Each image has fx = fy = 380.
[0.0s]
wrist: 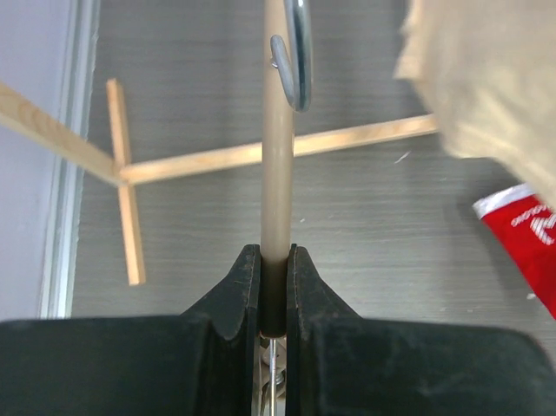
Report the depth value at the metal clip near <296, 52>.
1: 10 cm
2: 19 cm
1
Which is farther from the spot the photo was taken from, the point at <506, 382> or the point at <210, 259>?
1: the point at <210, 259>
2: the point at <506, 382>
1
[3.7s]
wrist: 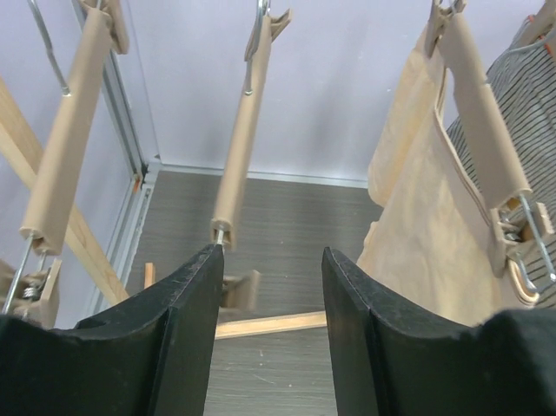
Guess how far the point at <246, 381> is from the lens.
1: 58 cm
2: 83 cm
1
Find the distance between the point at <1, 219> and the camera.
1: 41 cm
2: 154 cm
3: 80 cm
1
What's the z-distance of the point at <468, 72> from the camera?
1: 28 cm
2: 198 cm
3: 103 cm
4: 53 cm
1
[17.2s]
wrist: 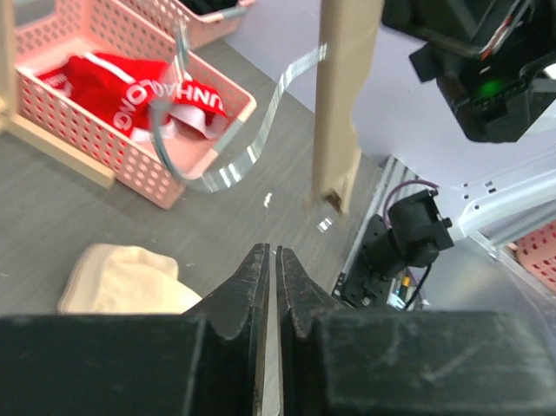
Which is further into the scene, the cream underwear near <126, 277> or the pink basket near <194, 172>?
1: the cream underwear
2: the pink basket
2
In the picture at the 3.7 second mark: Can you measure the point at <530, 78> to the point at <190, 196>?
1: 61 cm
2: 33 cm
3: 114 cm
1
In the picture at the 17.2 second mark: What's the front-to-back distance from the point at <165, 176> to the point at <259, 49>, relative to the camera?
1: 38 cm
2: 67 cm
1
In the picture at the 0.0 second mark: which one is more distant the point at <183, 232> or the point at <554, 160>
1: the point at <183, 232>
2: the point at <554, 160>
1
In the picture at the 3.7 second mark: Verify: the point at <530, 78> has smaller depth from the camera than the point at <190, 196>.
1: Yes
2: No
1
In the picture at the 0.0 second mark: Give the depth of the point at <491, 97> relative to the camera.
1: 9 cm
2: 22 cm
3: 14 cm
2
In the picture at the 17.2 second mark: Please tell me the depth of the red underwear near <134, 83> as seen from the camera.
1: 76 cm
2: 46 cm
2
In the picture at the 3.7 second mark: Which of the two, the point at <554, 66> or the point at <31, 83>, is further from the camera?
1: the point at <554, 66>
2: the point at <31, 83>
2
